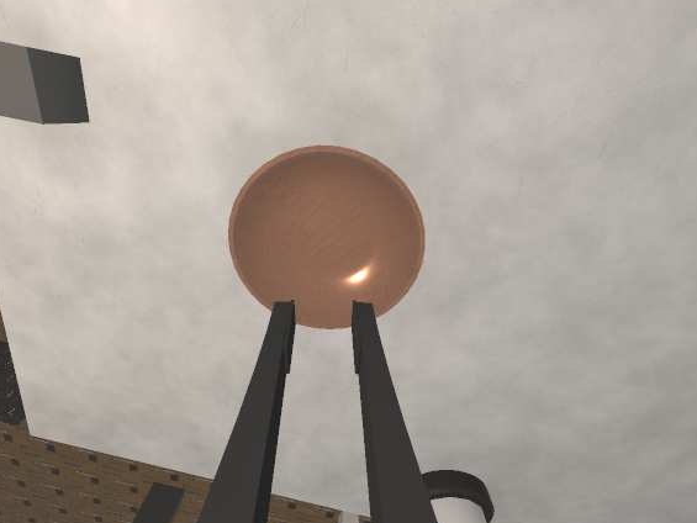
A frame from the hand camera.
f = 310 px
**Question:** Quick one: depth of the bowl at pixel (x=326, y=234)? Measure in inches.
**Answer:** Around 8.3 inches

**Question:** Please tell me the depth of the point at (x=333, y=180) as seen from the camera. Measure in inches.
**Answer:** Around 7.6 inches

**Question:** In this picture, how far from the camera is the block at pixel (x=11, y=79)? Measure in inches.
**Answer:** Around 5.8 inches

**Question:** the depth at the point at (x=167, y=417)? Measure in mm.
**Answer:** Around 300 millimeters

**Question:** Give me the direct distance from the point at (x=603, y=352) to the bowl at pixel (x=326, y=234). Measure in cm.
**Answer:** Around 23.5 centimeters

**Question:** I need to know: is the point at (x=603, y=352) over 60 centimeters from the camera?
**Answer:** No

